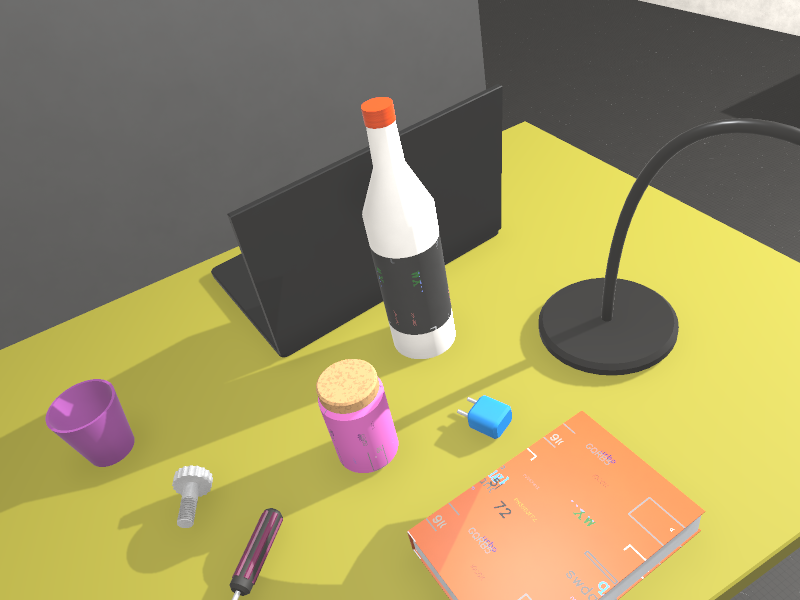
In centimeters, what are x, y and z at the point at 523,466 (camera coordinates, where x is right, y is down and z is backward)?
(11.3, 15.3, -61.2)

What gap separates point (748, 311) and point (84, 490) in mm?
758

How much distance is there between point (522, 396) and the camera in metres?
0.713

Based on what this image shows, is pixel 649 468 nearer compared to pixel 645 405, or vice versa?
pixel 649 468

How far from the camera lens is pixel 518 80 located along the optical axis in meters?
3.447

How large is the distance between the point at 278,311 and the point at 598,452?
0.380 meters

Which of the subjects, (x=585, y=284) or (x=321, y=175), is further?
(x=585, y=284)

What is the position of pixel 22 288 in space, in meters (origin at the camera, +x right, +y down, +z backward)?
(-0.592, -0.018, -1.044)

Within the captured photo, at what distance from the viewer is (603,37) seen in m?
3.677

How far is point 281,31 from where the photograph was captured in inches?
40.64

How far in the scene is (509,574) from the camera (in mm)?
538

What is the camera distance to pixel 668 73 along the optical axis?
3.216m

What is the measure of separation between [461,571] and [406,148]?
1.446 feet

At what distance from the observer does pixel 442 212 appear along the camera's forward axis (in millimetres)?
840

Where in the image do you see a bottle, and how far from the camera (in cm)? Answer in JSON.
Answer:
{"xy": [405, 242], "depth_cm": 67.2}

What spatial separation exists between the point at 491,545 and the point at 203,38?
816mm

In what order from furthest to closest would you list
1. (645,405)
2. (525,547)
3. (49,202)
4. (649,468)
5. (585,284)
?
(49,202) → (585,284) → (645,405) → (649,468) → (525,547)

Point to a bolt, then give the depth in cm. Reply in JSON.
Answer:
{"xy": [190, 490], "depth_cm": 66.2}

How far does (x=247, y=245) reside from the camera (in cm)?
68.8
